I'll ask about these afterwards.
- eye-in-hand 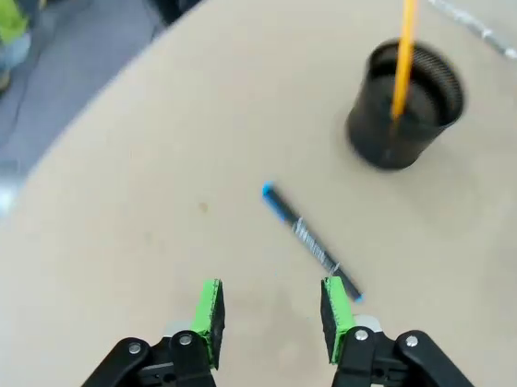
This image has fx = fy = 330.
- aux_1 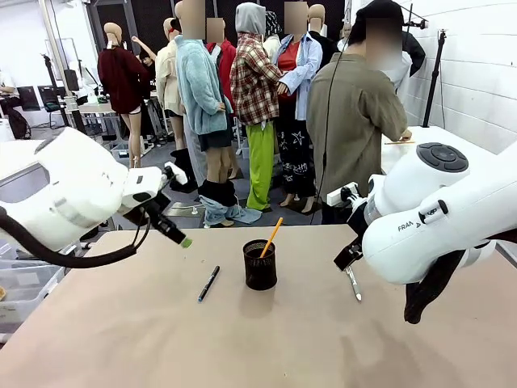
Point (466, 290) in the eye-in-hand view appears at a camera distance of 27 cm.
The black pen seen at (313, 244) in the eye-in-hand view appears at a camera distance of 29 cm.
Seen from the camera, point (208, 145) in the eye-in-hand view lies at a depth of 32 cm.
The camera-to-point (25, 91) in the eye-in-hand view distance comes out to 150 cm.
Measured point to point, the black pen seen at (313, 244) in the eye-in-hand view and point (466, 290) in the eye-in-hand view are 16 cm apart.
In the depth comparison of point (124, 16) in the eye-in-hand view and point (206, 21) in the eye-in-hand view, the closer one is point (206, 21) in the eye-in-hand view.
